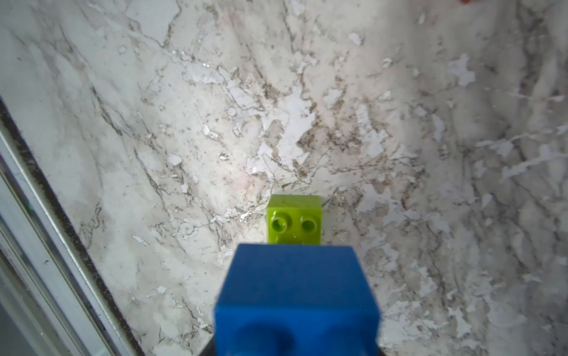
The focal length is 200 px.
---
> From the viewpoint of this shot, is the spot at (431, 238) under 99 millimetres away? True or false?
False.
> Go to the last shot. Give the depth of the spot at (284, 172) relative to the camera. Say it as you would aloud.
One hundred twenty-six millimetres.
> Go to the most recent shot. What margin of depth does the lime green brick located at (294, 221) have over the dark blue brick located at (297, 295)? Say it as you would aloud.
Fifty millimetres.
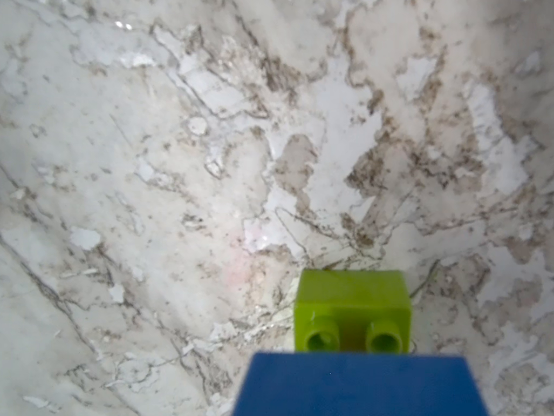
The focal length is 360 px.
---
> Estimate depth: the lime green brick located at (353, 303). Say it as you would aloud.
Ninety-two millimetres.
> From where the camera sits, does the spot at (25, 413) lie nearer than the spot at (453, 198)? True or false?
False.
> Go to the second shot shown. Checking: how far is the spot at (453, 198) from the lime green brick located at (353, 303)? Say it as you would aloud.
Forty-one millimetres.
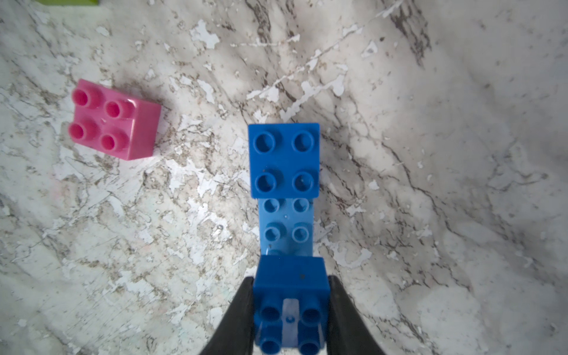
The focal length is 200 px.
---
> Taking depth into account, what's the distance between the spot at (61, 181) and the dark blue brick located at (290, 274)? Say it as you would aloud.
One hundred sixty-one millimetres.
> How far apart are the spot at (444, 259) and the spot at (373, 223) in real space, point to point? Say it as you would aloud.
Fifty-seven millimetres.
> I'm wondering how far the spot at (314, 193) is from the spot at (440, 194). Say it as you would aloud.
Ninety-nine millimetres.
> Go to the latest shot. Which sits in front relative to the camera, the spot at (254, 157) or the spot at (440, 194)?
The spot at (254, 157).
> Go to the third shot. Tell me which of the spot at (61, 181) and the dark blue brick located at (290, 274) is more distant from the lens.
The spot at (61, 181).
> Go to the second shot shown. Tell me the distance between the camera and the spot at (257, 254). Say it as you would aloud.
One hundred thirteen millimetres.
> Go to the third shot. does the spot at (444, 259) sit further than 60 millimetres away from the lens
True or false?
True.
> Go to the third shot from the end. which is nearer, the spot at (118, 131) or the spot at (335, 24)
The spot at (335, 24).
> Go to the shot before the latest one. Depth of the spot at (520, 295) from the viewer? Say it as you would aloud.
One hundred two millimetres.
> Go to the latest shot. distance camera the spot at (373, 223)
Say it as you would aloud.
One hundred thirty-five millimetres.
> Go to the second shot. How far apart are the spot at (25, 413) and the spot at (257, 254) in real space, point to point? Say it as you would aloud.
One hundred eight millimetres.
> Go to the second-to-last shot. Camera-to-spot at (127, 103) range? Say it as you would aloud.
One hundred six millimetres.
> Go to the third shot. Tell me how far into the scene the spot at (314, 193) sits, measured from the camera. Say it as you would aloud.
Eighty-eight millimetres.
